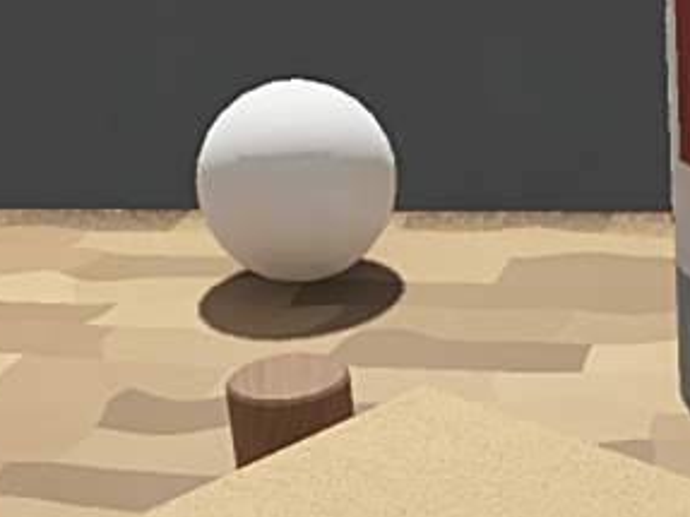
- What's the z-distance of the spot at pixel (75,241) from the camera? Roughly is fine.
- Roughly 0.71 m
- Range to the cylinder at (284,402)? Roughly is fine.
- Roughly 0.48 m
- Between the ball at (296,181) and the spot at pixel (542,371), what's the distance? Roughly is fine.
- Roughly 0.11 m
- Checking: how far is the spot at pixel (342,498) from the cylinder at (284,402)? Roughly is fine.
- Roughly 0.07 m
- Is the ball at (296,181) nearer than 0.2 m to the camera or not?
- No
